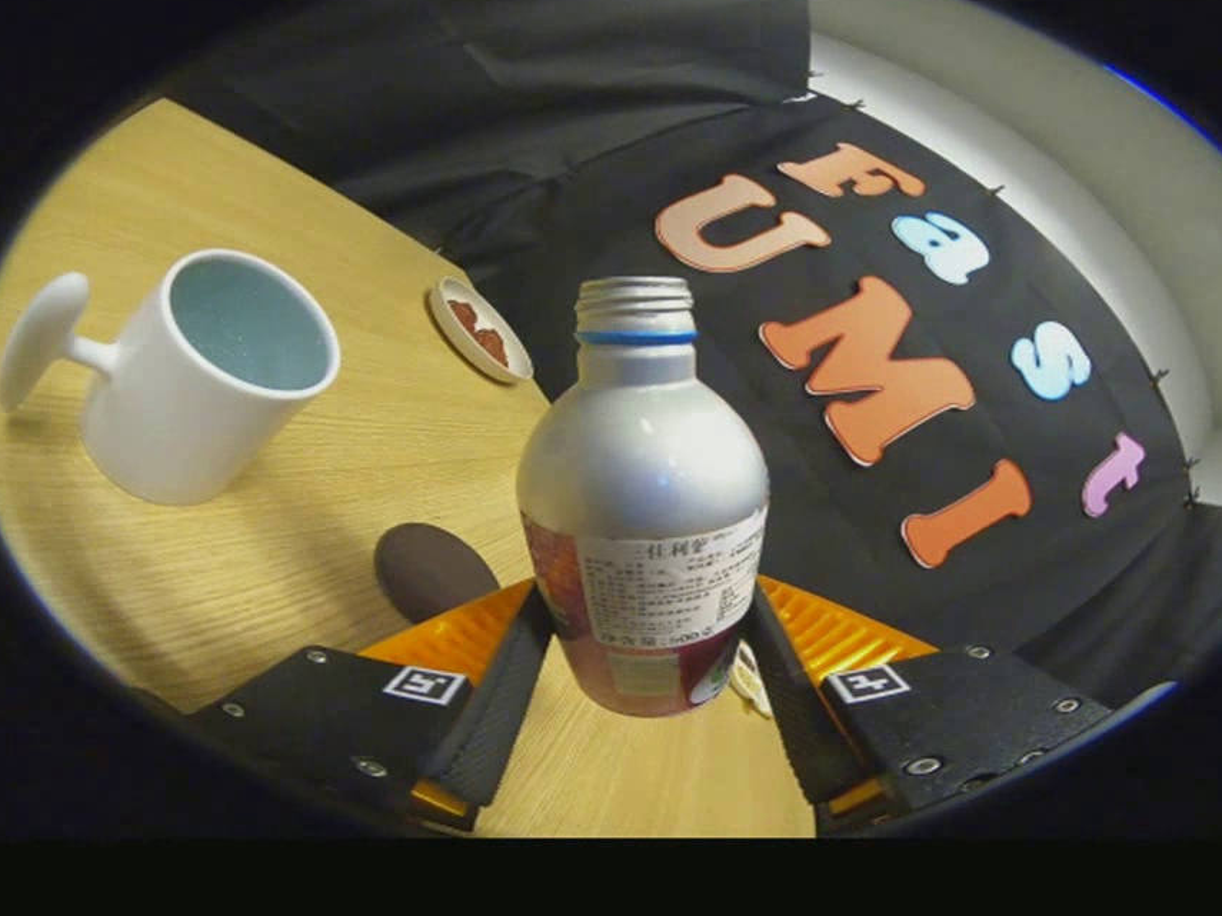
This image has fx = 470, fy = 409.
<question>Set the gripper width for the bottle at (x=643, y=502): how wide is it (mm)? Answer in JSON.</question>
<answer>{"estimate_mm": 61}</answer>
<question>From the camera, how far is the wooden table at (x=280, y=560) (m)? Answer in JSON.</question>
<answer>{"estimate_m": 0.158}</answer>
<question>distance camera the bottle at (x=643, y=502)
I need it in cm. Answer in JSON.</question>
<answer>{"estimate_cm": 9.6}</answer>
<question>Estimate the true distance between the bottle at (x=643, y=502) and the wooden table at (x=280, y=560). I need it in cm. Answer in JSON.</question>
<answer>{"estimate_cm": 18.2}</answer>
